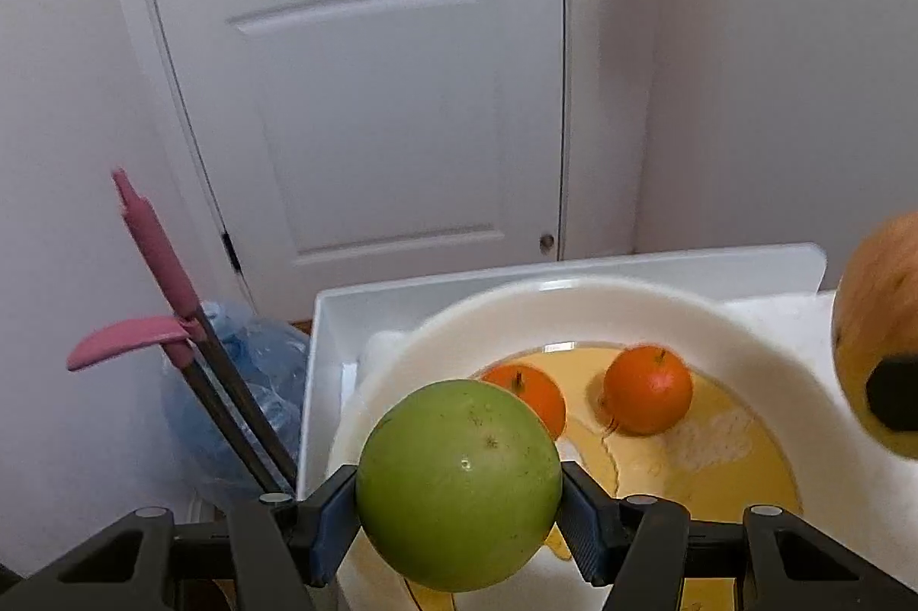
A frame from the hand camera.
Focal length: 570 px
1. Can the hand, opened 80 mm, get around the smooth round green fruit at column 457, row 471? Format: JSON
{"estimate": true}
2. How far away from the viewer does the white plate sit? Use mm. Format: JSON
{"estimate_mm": 254}
